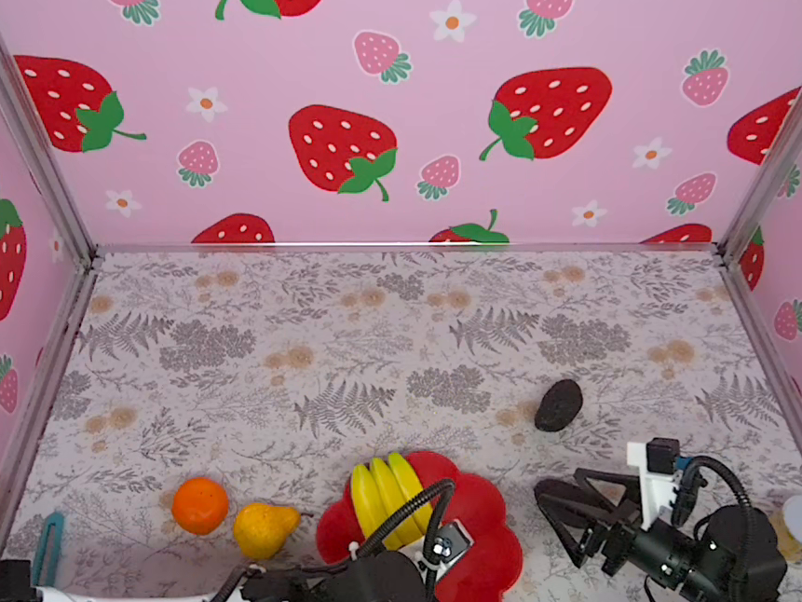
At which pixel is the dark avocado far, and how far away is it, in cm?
(560, 403), 99.5 cm
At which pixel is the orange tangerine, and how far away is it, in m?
(200, 505), 0.871 m
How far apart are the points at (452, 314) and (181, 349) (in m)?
0.452
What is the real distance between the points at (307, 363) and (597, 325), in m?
0.485
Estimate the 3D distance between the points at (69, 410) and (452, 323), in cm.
61.6
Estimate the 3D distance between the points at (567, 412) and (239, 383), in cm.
49.8
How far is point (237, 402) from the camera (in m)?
1.042
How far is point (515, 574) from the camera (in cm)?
82.8
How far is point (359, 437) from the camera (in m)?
0.999
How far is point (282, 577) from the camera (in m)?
0.607
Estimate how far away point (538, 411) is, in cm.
99.2
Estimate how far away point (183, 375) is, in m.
1.072
